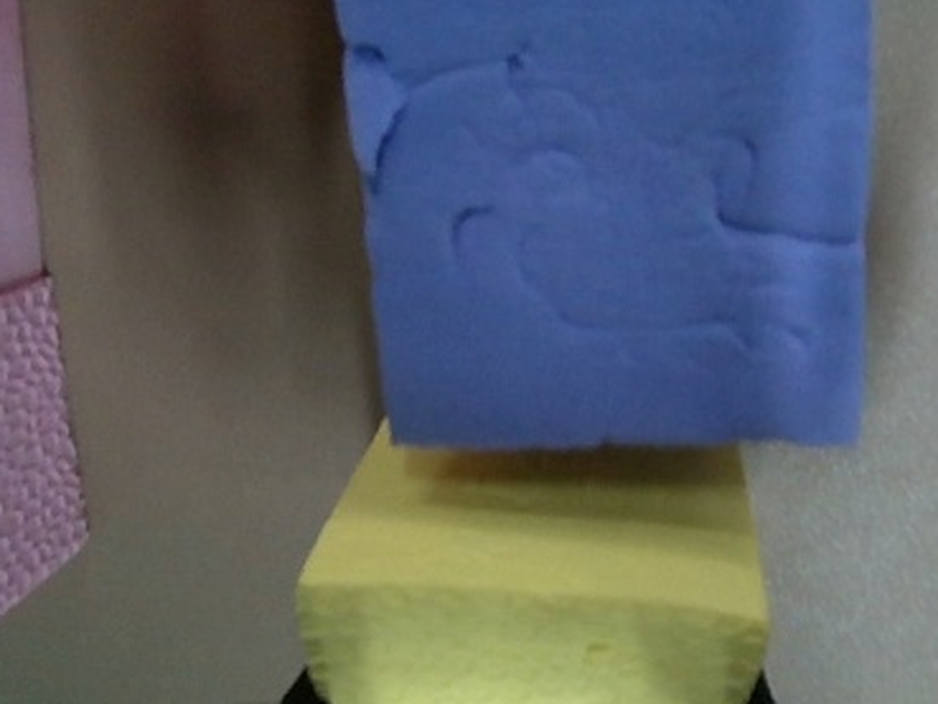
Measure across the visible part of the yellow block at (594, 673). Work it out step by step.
True span ≈ 5.5 cm
Edges: (311, 673), (758, 673)
Span in the image = 758 - 311 = 447 px
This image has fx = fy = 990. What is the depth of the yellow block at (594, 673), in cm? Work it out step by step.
Distance from the camera = focal length × true span / span in the image = 990 × 5.5 / 447 = 12.2 cm
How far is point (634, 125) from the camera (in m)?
0.109
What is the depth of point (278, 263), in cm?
18.4
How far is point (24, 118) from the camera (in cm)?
18.0
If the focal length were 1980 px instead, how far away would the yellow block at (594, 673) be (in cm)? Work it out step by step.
Distance from the camera = focal length × true span / span in the image = 1980 × 5.5 / 447 = 24.4 cm
